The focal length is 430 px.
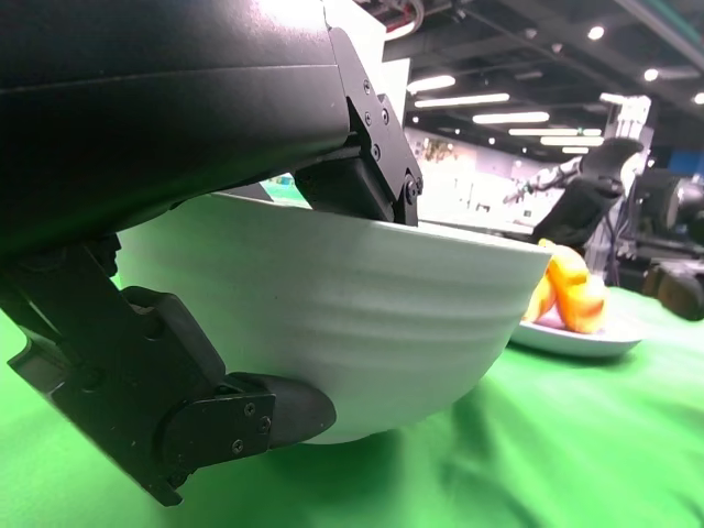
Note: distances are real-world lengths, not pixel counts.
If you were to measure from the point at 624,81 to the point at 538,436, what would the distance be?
5.604m

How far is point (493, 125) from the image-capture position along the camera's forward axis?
5353mm

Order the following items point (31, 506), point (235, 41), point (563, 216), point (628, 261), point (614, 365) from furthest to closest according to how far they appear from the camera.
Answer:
1. point (628, 261)
2. point (563, 216)
3. point (614, 365)
4. point (31, 506)
5. point (235, 41)

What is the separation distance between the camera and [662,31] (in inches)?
143.97

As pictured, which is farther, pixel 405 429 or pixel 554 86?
pixel 554 86

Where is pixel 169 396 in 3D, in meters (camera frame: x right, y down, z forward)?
(-0.031, 0.021, 0.070)

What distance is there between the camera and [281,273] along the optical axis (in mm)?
93

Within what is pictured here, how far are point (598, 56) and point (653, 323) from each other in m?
4.924

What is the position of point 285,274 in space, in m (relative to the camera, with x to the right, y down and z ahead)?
(-0.016, 0.002, 0.093)

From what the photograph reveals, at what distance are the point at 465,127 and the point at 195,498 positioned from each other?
576.2cm

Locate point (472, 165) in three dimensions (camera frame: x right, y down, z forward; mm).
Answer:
(1433, -1273, 5566)

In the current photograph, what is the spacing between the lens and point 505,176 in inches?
215.86

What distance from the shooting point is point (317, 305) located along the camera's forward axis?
9.6 centimetres

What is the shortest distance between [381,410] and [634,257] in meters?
3.617

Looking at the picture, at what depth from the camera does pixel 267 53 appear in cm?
6.3

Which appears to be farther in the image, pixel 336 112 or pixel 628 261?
pixel 628 261

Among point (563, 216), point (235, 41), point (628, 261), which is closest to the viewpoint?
point (235, 41)

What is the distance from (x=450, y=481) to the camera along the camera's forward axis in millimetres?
193

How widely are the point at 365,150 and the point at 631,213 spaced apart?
368.7 centimetres

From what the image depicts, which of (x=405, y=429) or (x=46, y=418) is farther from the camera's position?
(x=405, y=429)

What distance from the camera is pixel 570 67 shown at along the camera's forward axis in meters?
4.485

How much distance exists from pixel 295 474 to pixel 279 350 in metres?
0.108

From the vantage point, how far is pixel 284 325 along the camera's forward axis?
0.320 feet
